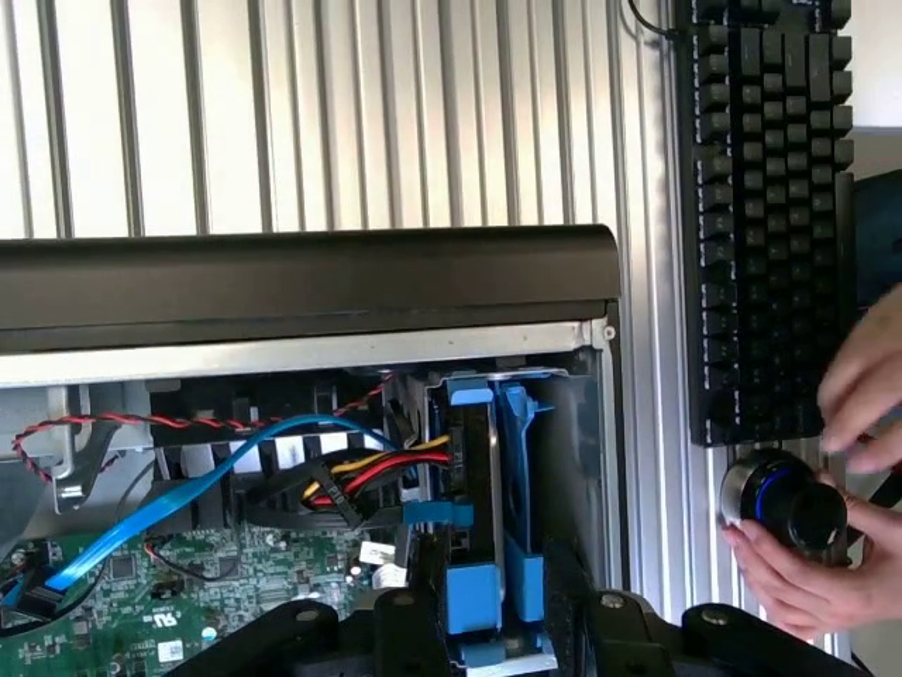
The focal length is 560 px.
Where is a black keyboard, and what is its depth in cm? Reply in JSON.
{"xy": [763, 76], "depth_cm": 37.3}
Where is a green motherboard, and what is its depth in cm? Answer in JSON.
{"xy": [148, 617], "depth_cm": 32.3}
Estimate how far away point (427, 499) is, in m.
0.228
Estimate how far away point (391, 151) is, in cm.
36.4
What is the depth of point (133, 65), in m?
0.335
